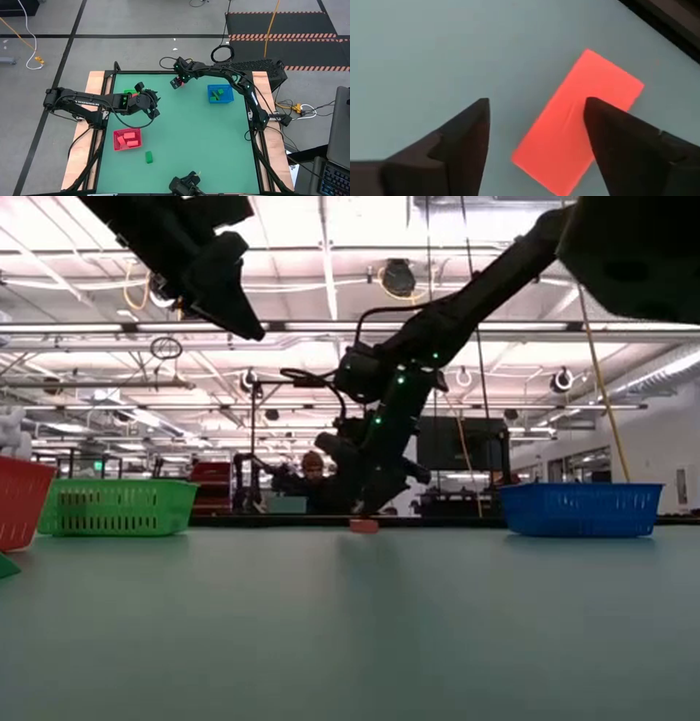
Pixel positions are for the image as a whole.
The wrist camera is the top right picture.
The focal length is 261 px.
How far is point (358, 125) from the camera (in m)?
0.131
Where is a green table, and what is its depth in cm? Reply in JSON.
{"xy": [376, 14], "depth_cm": 13.3}
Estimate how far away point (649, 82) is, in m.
0.113
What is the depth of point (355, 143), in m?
0.131
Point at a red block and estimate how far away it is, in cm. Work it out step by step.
Position in the image: (579, 123)
Edges: (537, 180), (615, 66)
Span in pixels = sqrt((615 - 537)**2 + (180 - 66)**2) = 138 px
Physical span ~ 5.5 cm
Depth = focal length * physical span / span in pixels = 261 * 5.5 / 138 = 10.4 cm
